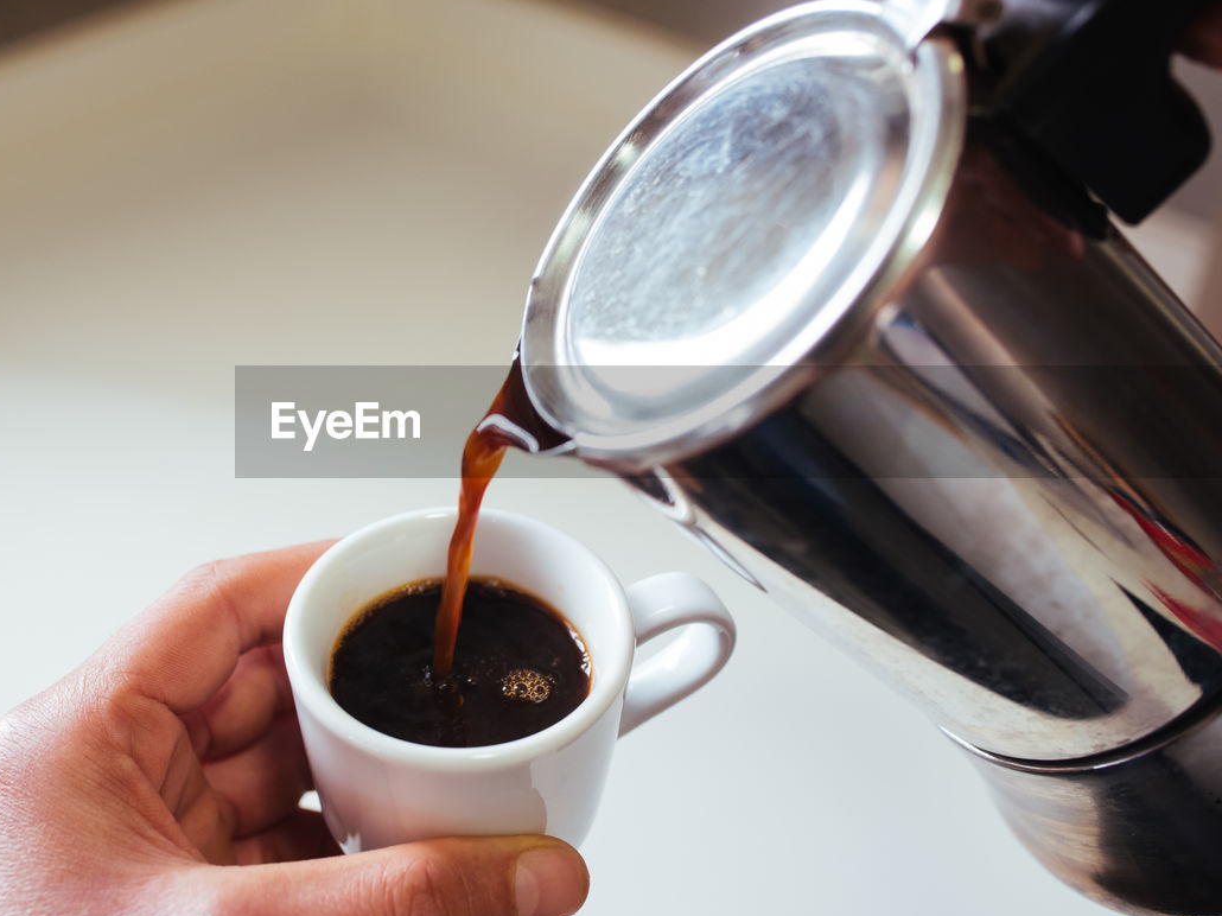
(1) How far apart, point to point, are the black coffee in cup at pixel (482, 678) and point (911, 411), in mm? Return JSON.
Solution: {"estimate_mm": 123}
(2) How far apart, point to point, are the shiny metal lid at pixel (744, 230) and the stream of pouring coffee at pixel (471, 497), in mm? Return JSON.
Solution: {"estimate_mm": 88}
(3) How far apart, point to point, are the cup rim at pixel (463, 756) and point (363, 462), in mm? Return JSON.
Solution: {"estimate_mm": 190}
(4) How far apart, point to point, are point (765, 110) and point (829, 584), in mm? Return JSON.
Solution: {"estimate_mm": 76}
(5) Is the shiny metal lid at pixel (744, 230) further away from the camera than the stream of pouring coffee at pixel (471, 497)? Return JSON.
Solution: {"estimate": false}
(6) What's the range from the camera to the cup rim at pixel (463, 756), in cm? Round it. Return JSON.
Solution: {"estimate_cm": 31}
